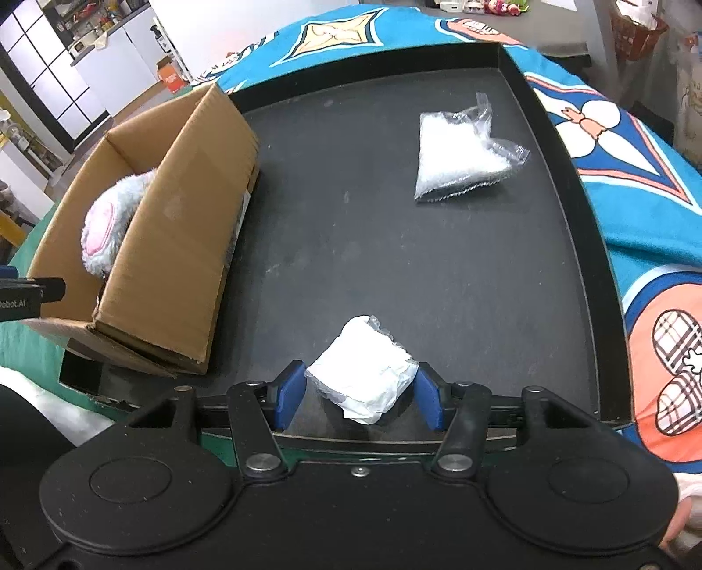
Looking at this photo, what's the depth of the box seen at (175, 246)?
Answer:
Approx. 0.160 meters
What's the additional depth of the point at (281, 208) compared with the point at (531, 338)?
Answer:
Approx. 0.083 meters
I'm checking: the point at (227, 295) further than 0.1 meters from the camera? Return a boolean.
Answer:
True
Which of the point at (596, 196) and the point at (463, 476) is at the front, depth-wise?
Answer:
The point at (463, 476)
